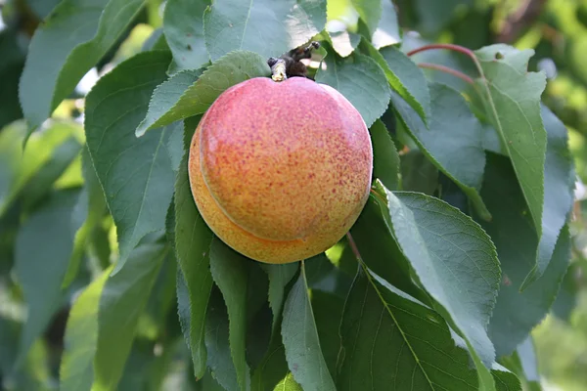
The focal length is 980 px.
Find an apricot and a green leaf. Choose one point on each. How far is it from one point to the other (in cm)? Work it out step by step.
Apricot: pixel (280, 167), depth ≈ 25.8 cm
Green leaf: pixel (194, 258), depth ≈ 28.5 cm
Difference across the image ≈ 3.6 cm
Depth difference = 28.5 - 25.8 = 2.7 cm
Distance = sqrt(difference across the image^2 + depth difference^2) = sqrt(3.6^2 + 2.7^2) = 4.5 cm
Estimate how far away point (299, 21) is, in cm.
31.1
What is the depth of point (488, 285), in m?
0.278
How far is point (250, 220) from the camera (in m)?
0.264
